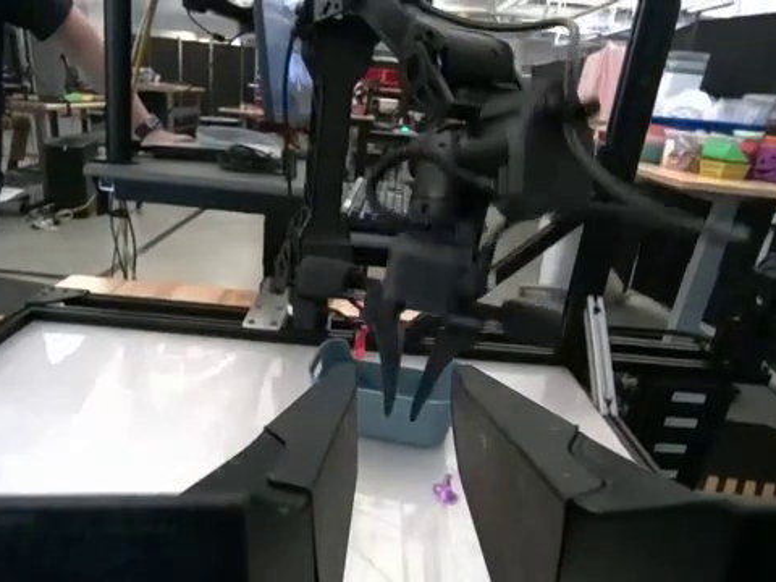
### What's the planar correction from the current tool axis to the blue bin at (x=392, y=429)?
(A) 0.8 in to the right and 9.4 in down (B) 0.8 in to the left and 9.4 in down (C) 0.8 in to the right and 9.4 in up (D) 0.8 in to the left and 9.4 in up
A

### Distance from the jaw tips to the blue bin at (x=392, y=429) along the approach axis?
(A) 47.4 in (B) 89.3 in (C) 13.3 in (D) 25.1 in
C

